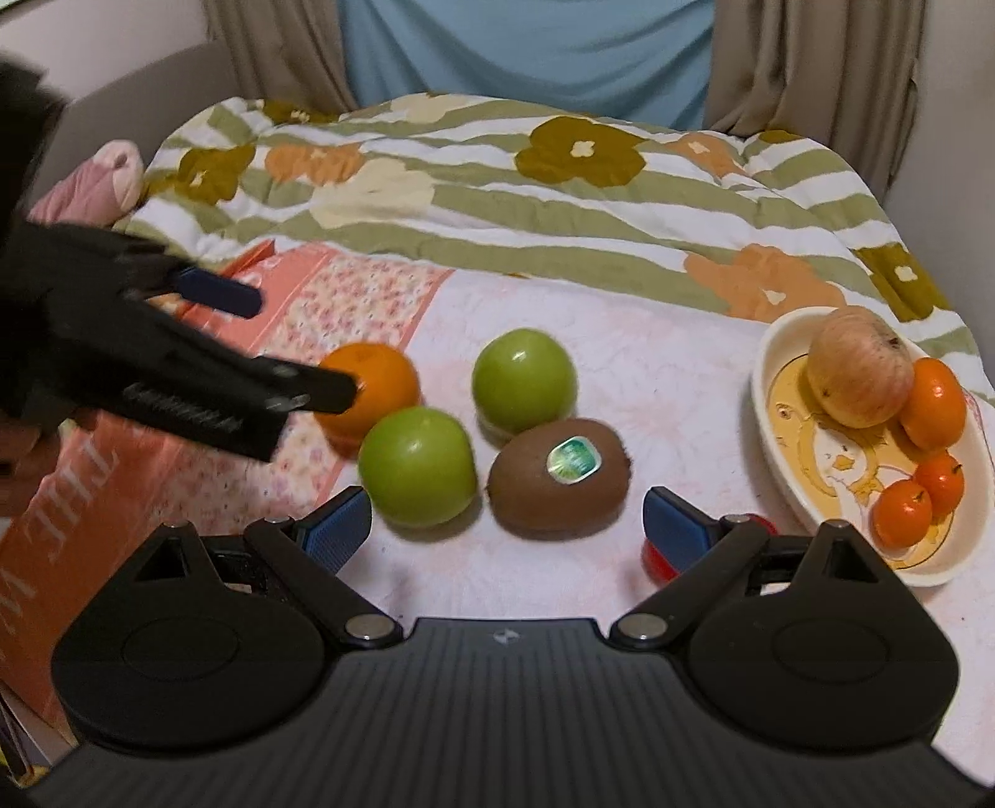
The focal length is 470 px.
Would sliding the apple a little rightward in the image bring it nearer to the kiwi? no
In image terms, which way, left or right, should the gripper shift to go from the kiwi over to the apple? right
